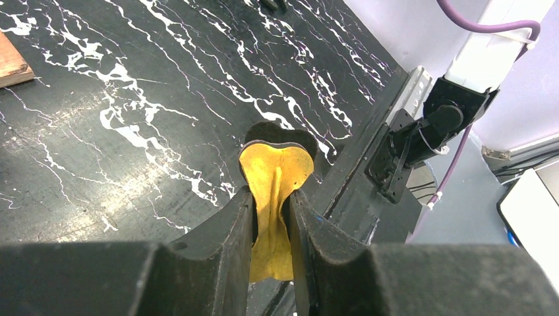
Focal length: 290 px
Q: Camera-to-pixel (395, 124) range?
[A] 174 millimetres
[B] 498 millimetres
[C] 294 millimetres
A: [B] 498 millimetres
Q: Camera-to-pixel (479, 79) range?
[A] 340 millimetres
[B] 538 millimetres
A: [A] 340 millimetres
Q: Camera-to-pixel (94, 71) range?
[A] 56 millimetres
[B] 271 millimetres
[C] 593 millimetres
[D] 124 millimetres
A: [B] 271 millimetres
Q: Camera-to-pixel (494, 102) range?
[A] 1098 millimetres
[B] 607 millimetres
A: [B] 607 millimetres
